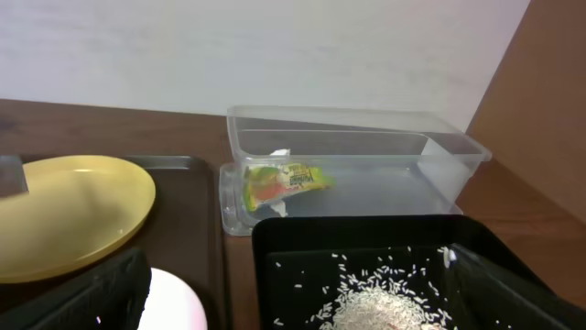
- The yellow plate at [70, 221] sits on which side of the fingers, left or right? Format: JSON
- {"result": "left"}
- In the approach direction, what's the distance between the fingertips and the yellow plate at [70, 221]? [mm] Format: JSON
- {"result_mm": 182}
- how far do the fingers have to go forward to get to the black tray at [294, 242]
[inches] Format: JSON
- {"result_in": 7.0}
